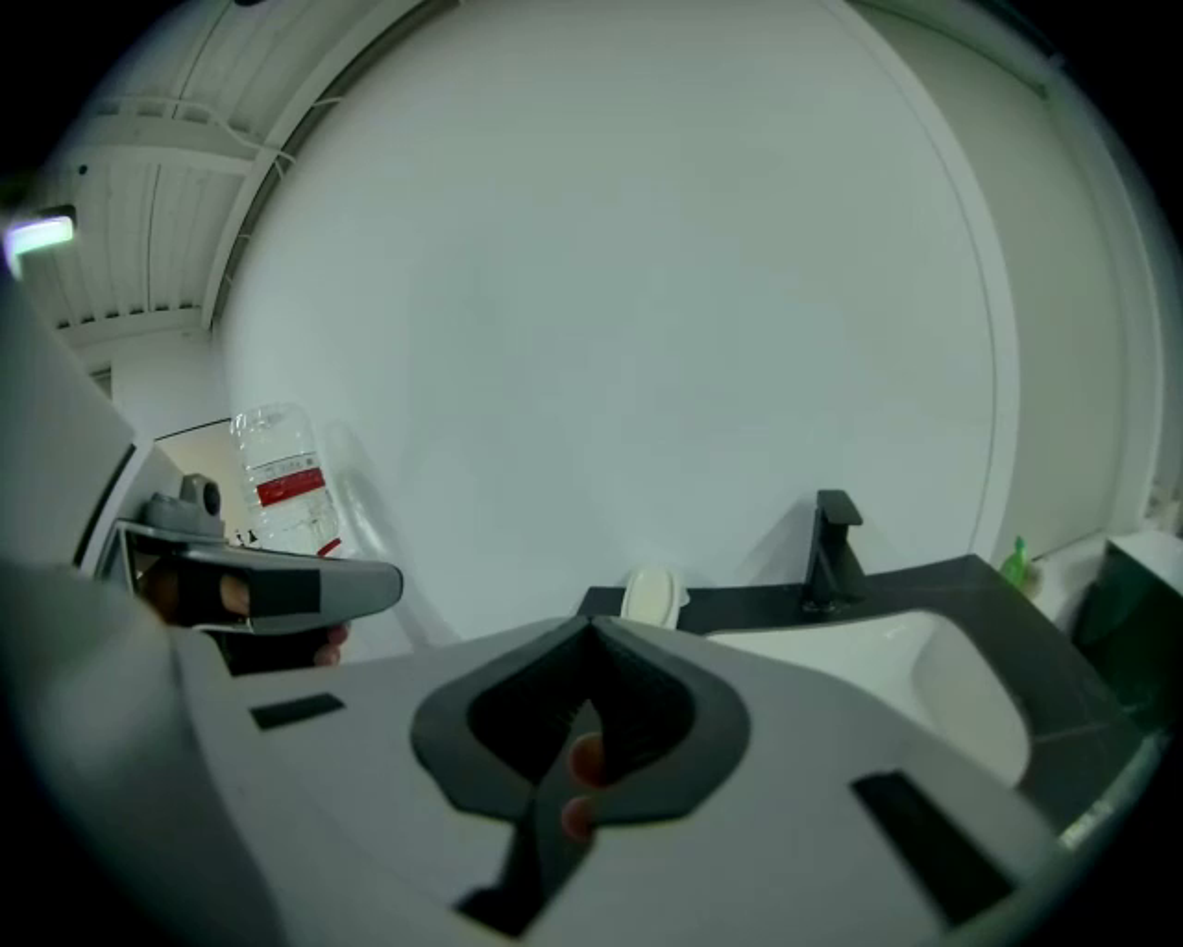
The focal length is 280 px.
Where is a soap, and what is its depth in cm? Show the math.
Pixel: (647, 594)
Edge pixels: (626, 590), (686, 602)
Apparent size = sqrt((686 - 626)^2 + (602 - 590)^2) = 61 px
Real size ≈ 8.9 cm
Distance from the camera = focal length * real size / apparent size = 280 * 8.9 / 61 = 40.9 cm
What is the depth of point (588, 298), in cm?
36.2
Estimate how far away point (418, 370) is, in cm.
48.3
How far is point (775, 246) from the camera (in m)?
0.268
